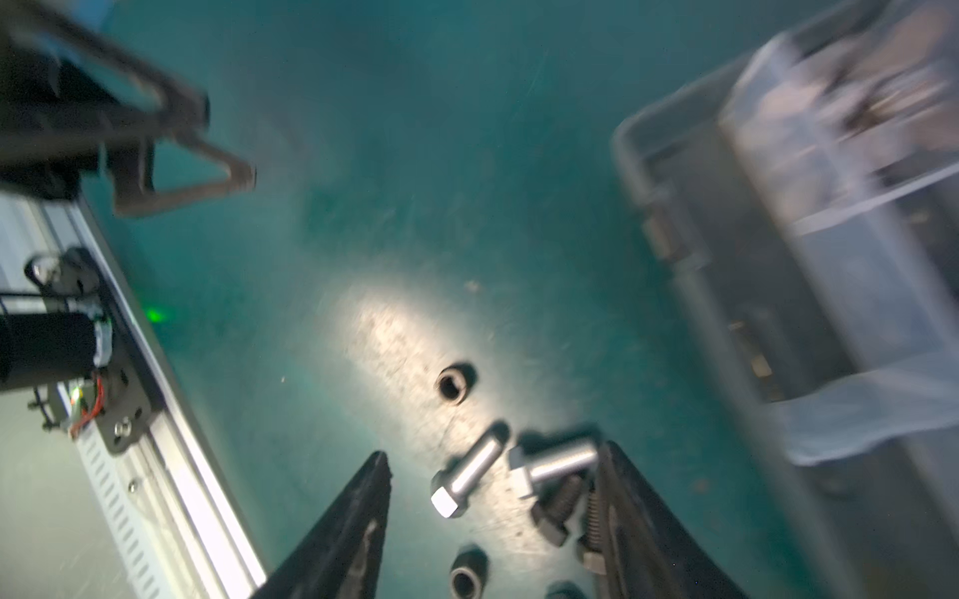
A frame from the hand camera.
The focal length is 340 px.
Operator: Tell me the sideways distance I'd have to cover to line up with the black nut. Use inches.
Robot: Left 0.7 inches
Operator: Looking down the gripper's axis, how far ahead of the tips is the black nut (inches)?
Robot: 4.3 inches
